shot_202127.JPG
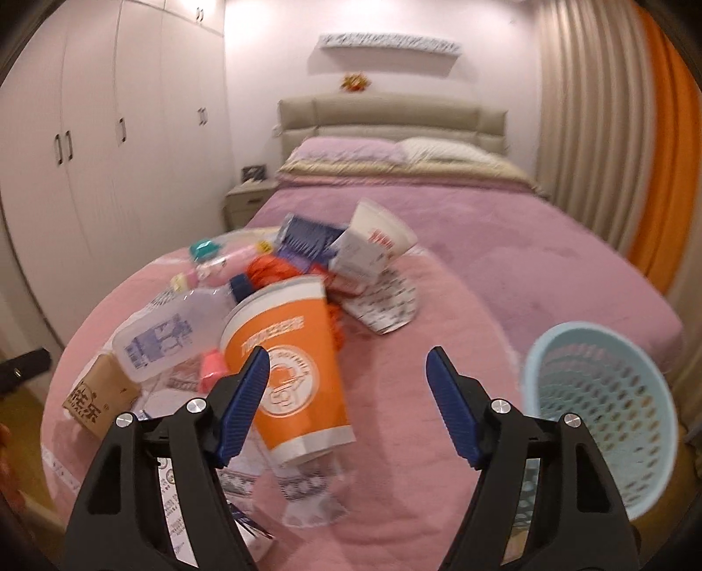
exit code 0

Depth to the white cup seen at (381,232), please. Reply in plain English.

Approximately 27.8 centimeters.

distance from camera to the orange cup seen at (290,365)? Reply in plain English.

The camera is 16.0 centimeters from the orange cup seen at (290,365).

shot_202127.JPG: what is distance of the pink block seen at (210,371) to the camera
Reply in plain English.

That's 19.5 centimeters.

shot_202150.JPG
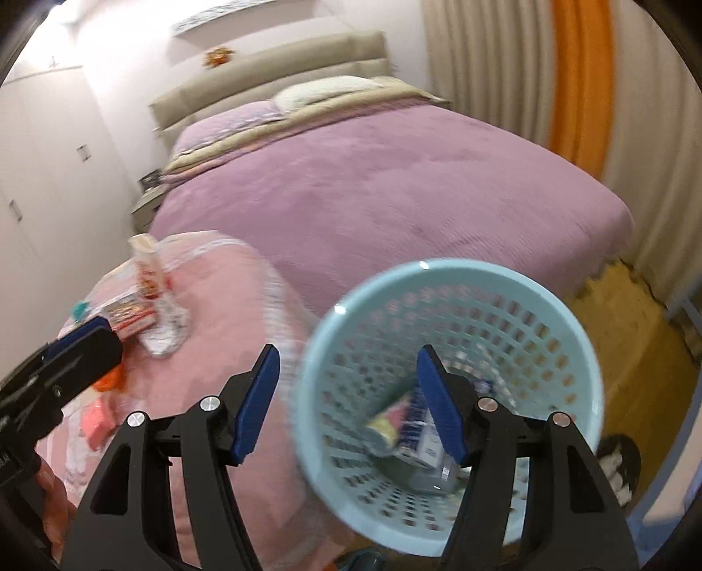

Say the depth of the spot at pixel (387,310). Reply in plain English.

Somewhere near 28.5 centimeters.

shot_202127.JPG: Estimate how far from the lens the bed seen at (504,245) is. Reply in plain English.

Maybe 81.3 centimeters.

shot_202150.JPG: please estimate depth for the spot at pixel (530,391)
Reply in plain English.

Close to 24.7 centimeters.

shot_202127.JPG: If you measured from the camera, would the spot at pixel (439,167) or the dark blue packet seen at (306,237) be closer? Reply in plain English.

The dark blue packet seen at (306,237) is closest.

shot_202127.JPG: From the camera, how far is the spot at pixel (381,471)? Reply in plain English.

14.8 centimeters from the camera.

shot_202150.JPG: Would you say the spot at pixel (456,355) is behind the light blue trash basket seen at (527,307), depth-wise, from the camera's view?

Yes.

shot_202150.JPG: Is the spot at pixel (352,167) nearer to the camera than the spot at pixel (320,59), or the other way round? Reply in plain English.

That would be the spot at pixel (352,167).

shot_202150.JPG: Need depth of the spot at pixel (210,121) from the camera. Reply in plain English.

That's 127.2 centimeters.

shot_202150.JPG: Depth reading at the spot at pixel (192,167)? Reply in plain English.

It's 120.9 centimeters away.

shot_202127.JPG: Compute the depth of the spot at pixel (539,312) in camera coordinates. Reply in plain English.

It's 53.0 centimeters away.

